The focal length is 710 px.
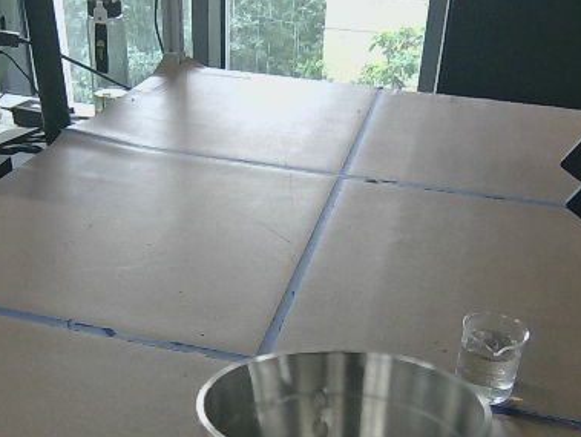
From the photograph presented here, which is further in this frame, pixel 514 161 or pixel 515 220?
pixel 514 161

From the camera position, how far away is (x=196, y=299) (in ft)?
2.183

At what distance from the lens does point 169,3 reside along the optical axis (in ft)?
4.123

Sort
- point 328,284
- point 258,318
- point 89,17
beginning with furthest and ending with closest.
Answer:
point 89,17 → point 328,284 → point 258,318

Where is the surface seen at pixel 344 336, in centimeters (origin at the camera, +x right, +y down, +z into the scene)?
(4.7, 10.4, 62.6)

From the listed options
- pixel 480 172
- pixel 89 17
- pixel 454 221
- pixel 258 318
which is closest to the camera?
pixel 258 318

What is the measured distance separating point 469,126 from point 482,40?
827 mm

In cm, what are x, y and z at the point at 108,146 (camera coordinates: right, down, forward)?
(-25.0, -9.8, 98.3)

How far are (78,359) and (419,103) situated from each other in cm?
81.8

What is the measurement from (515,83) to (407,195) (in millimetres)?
1133

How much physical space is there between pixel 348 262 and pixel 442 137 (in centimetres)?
41.9

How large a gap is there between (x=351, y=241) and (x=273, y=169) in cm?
20.7

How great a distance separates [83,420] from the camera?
1.689ft

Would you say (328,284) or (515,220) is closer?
(328,284)

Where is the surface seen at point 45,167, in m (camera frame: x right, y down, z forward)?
(-0.312, -0.064, 0.909)

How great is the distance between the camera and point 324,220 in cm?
82.3

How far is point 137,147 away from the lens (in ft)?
3.230

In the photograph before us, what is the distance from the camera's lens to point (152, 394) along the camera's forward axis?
21.45 inches

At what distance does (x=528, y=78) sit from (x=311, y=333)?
145.3 centimetres

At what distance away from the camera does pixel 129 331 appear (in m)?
0.616

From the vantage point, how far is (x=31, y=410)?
522 millimetres

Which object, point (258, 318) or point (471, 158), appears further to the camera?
point (471, 158)

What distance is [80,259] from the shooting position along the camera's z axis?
719mm
